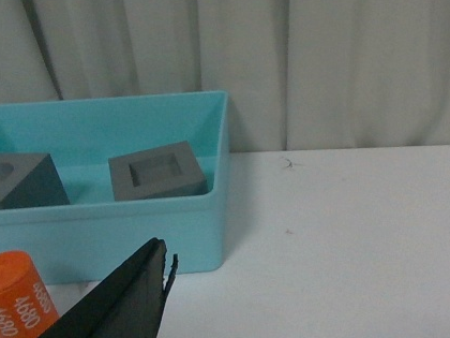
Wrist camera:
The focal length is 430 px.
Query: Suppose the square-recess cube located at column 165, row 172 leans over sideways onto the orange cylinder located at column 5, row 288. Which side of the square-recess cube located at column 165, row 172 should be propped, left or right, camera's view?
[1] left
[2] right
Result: 1
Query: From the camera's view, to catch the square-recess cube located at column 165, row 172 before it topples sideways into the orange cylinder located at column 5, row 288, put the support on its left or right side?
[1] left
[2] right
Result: 1
